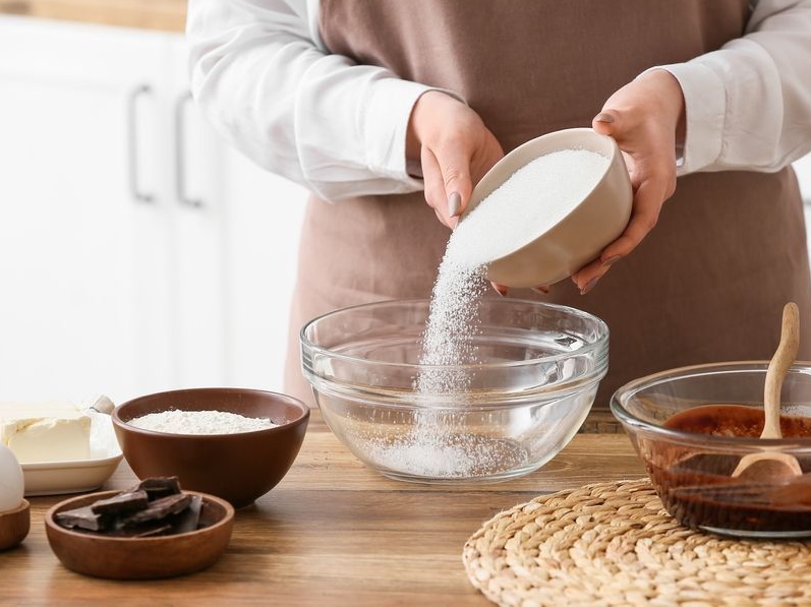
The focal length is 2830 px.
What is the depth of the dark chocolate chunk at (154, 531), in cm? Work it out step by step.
Opposite edges: (133, 536), (171, 526)
Actual size ≈ 2.6 cm
Size in the image = √((171 − 133)² + (536 − 526)²) = 39 px
Depth = focal length × actual size / size in the image = 2830 × 2.6 / 39 = 188.7 cm
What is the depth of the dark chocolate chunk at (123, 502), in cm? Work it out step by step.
Opposite edges: (92, 511), (148, 496)
Actual size ≈ 3.9 cm
Size in the image = √((148 − 92)² + (511 − 496)²) = 58 px
Depth = focal length × actual size / size in the image = 2830 × 3.9 / 58 = 190.3 cm
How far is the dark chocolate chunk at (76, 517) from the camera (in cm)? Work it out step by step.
Opposite edges: (53, 518), (105, 519)
Actual size ≈ 3.4 cm
Size in the image = √((105 − 53)² + (519 − 518)²) = 52 px
Depth = focal length × actual size / size in the image = 2830 × 3.4 / 52 = 185.0 cm
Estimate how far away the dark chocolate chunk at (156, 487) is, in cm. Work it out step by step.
Opposite edges: (136, 489), (177, 478)
Actual size ≈ 2.8 cm
Size in the image = √((177 − 136)² + (489 − 478)²) = 42 px
Depth = focal length × actual size / size in the image = 2830 × 2.8 / 42 = 188.7 cm
